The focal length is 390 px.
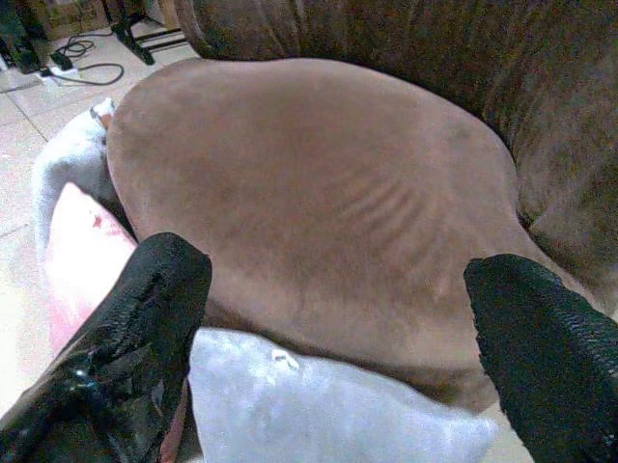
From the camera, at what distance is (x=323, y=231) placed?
39.4cm

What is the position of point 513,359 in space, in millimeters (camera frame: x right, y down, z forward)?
(44, 28, 84)

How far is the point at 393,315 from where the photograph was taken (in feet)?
1.156

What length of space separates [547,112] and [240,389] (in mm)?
420

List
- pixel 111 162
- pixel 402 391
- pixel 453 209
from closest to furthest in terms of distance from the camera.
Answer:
pixel 402 391 < pixel 453 209 < pixel 111 162

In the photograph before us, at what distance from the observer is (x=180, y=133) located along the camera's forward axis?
510 millimetres

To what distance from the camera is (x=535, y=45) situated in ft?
1.590

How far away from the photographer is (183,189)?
1.470 ft

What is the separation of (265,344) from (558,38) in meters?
0.467

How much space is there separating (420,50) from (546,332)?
0.655 metres

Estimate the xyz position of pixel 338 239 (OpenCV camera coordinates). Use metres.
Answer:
(0.029, 0.010, 0.389)

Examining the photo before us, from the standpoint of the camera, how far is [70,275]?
1.428 ft

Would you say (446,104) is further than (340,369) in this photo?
Yes

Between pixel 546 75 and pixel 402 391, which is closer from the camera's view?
pixel 402 391

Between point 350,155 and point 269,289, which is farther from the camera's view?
point 350,155

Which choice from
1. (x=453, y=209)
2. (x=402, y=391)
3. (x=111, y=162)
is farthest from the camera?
(x=111, y=162)

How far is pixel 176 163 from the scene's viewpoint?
0.476 m

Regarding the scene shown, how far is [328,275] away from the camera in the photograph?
36.8 cm

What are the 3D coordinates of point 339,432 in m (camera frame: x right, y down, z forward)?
(0.023, 0.157, 0.304)

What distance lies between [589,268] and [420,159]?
0.693 ft

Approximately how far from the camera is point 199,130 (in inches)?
19.99

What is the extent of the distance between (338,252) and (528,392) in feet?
0.996
